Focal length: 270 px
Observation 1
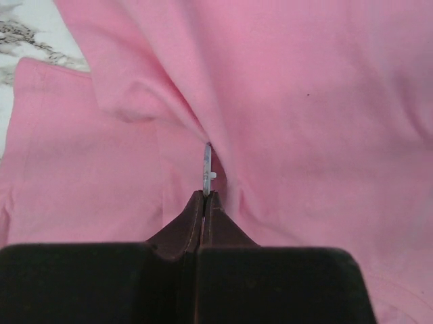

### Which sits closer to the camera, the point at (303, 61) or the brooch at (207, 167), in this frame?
The brooch at (207, 167).

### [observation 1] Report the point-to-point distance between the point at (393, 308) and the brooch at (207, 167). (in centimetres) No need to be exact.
20 centimetres.

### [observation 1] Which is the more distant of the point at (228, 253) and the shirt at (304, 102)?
The shirt at (304, 102).

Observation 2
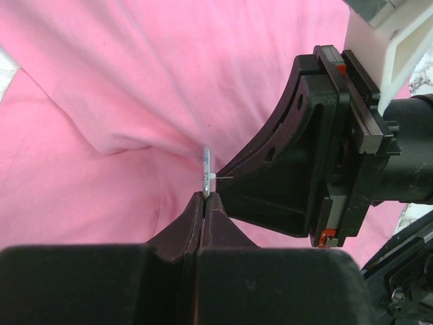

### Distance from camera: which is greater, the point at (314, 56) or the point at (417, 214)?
The point at (417, 214).

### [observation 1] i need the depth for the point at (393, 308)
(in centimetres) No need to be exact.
22 centimetres.

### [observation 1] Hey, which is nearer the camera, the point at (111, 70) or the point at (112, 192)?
The point at (111, 70).

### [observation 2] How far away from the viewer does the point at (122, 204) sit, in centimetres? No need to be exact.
23 centimetres.

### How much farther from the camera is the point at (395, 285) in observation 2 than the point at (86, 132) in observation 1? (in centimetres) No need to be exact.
18 centimetres.

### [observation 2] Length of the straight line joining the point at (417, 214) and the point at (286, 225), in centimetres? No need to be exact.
36 centimetres.

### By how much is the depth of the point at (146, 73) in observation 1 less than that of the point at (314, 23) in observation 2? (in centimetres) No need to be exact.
14 centimetres.

